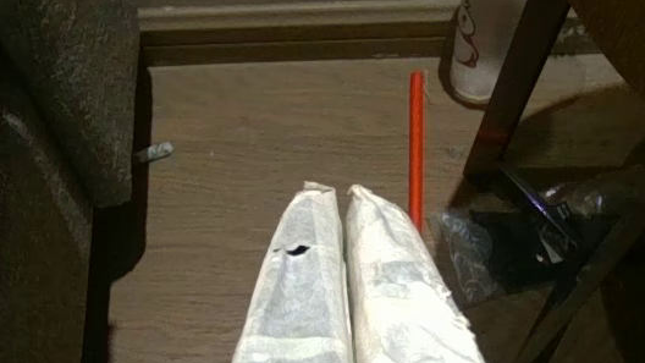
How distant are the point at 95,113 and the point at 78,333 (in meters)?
0.175

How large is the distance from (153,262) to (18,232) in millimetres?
327

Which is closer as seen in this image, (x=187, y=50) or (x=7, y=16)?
(x=7, y=16)

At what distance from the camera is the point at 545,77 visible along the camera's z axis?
0.898 meters

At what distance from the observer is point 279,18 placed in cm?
90.0

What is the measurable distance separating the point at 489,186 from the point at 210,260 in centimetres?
30.5

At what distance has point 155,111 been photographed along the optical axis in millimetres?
914

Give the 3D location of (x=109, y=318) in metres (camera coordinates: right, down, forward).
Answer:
(-0.213, 0.136, 0.768)

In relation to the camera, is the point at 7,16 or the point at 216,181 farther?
the point at 216,181

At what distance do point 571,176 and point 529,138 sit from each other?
0.198 ft

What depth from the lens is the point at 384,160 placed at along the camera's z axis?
0.886m

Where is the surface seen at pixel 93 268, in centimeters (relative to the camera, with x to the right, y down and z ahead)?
(-23.7, 8.9, 80.0)

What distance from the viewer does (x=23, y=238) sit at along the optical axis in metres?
0.495

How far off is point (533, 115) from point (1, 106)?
581 mm

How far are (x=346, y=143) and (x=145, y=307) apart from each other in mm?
289

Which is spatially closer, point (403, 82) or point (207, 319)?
point (207, 319)

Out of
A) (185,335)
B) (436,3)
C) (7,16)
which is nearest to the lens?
(7,16)

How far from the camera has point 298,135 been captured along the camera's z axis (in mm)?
903

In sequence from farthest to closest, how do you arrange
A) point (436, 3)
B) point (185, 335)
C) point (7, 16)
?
point (436, 3), point (185, 335), point (7, 16)

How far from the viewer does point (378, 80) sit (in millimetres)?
945

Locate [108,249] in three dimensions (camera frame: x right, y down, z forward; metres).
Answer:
(-0.224, 0.071, 0.812)

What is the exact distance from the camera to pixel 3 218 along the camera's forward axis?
1.513ft

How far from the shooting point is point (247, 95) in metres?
0.928
